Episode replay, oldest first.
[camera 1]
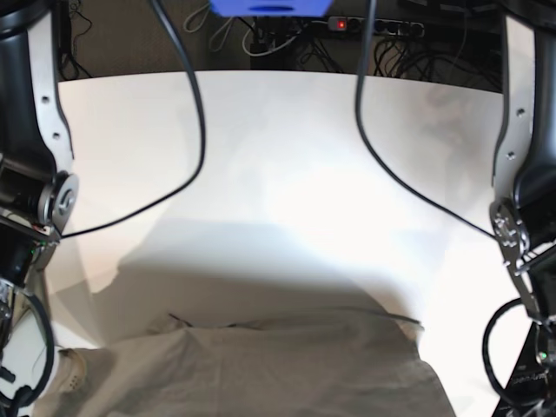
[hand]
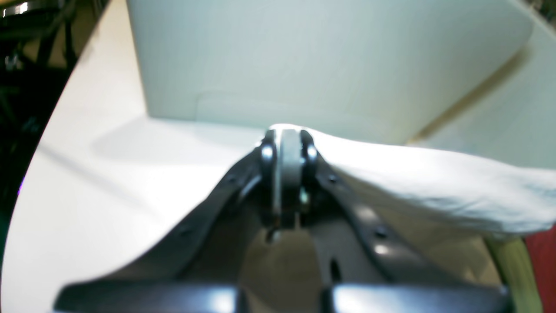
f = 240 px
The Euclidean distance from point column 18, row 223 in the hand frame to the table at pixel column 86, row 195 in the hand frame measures 10 centimeters.
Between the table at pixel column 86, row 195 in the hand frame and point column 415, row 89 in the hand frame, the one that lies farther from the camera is point column 415, row 89 in the hand frame.
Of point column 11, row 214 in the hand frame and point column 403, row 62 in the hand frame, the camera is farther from point column 403, row 62 in the hand frame.
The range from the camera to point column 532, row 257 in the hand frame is 66 centimeters.
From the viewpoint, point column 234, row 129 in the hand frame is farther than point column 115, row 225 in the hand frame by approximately 20 centimeters.
